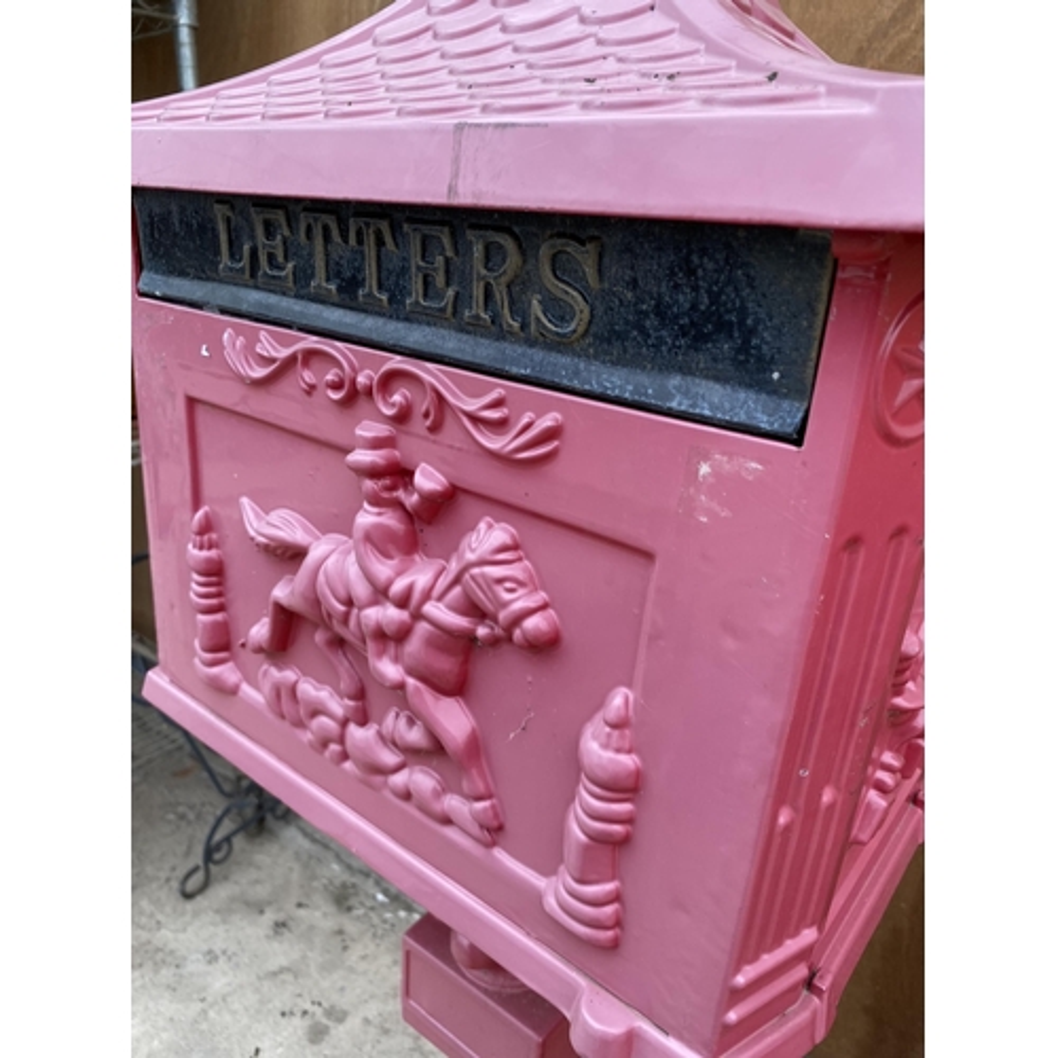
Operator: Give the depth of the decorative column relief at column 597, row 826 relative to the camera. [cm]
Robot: about 41.4 centimeters
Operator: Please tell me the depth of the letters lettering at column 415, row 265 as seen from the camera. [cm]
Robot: about 42.6 centimeters
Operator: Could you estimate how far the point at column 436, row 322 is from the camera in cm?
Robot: about 42.7 centimeters
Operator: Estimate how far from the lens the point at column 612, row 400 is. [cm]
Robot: about 39.0 centimeters
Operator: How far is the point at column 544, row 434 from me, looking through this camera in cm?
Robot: about 40.2 centimeters
